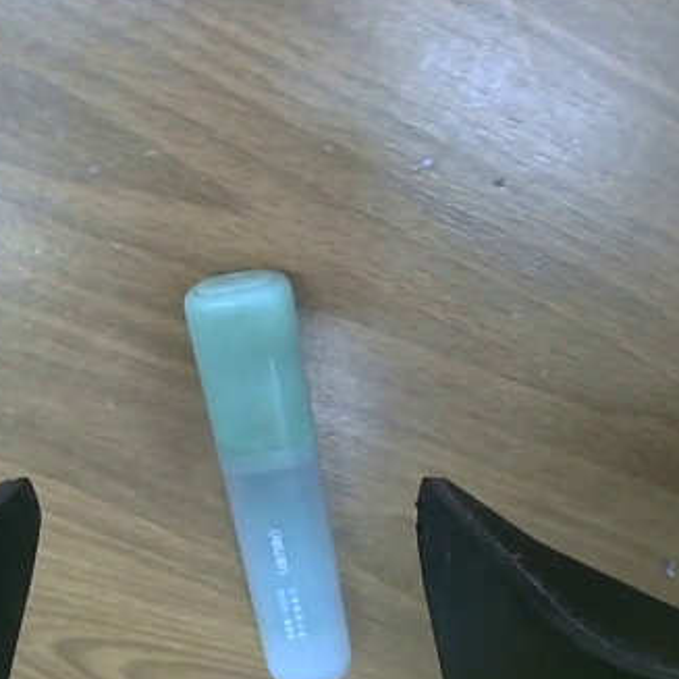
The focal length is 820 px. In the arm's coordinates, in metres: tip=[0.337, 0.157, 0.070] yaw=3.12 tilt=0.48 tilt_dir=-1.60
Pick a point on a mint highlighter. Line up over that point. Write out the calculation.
Mint highlighter: at (243, 312)
Where the gripper would land: (228, 415)
Error right in the picture ~ 0.004 m
Error up in the picture ~ 0.024 m
Picture right, in the arm's axes = (cos(yaw), sin(yaw)) = (cos(3.12), sin(3.12)) = (-1.000, 0.022)
Picture up, in the arm's axes = (-sin(yaw), cos(yaw)) = (-0.022, -1.000)
Move = error right * picture right + error up * picture up = 0.004 * (-1.000, 0.022) + 0.024 * (-0.022, -1.000) = (-0.005, -0.024) m
New position = tip + move = (0.337, 0.157) + (-0.005, -0.024) = (0.332, 0.133) m
Length of the move = sqrt((-0.005)**2 + (-0.024)**2) = 0.025 m
Lined up before the move (within 0.02 m)? 0.025 >= 0.02, so no
